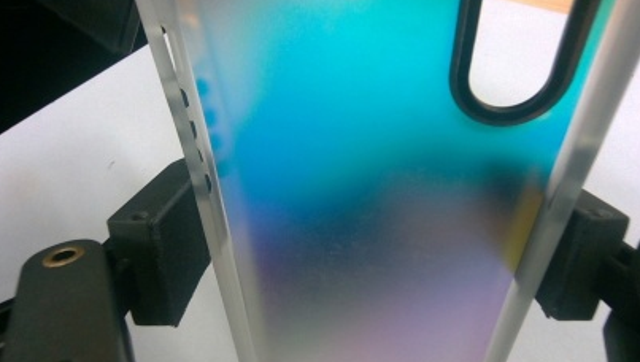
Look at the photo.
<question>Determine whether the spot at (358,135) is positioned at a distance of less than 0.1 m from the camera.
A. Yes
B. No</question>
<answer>A.</answer>
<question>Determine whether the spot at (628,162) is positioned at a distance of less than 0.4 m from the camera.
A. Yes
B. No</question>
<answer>A.</answer>
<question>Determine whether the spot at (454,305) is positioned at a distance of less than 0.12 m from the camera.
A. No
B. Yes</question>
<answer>B.</answer>
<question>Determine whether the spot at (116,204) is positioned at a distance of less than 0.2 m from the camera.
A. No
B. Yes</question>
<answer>A.</answer>
